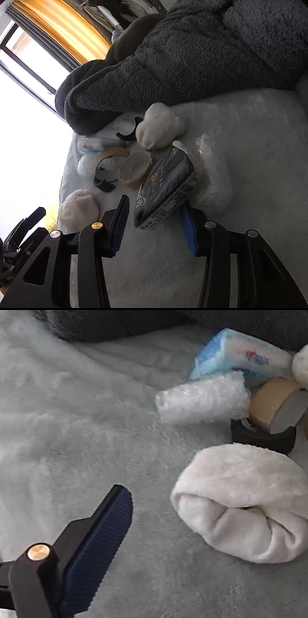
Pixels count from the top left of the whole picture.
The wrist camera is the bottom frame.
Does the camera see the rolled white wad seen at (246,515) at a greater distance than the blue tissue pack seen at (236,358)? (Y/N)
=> N
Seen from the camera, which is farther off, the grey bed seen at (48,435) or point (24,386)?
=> Point (24,386)
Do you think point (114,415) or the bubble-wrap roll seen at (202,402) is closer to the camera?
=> The bubble-wrap roll seen at (202,402)
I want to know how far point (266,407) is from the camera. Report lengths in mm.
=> 198 millimetres
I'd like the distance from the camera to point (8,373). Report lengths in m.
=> 0.274 metres
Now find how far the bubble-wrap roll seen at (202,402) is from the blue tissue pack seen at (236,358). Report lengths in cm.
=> 3.9 centimetres
